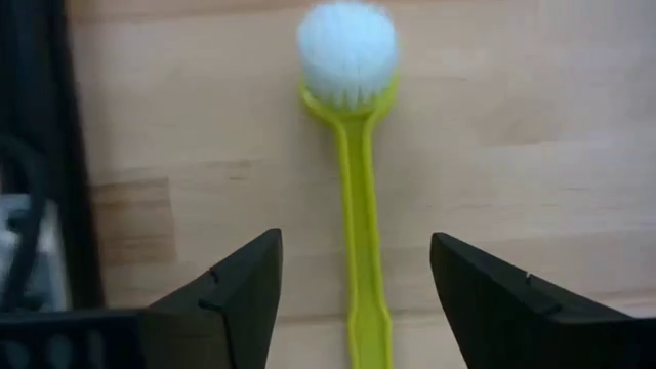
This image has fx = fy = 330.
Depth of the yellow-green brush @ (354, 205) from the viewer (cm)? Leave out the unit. 15.4
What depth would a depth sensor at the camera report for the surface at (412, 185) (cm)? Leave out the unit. 15.9
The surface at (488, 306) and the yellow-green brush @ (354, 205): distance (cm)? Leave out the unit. 8.5
